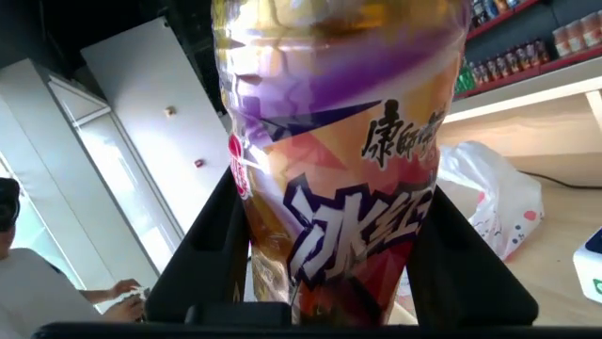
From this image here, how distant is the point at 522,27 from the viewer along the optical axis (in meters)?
2.02

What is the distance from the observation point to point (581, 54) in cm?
159.1

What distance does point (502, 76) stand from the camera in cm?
206.4

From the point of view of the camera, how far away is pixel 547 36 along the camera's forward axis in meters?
1.90

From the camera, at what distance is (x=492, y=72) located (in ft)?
6.97

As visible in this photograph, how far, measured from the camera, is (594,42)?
1535 mm

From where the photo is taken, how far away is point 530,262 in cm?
30.9

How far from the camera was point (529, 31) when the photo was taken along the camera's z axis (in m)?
1.99

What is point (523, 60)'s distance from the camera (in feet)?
6.24
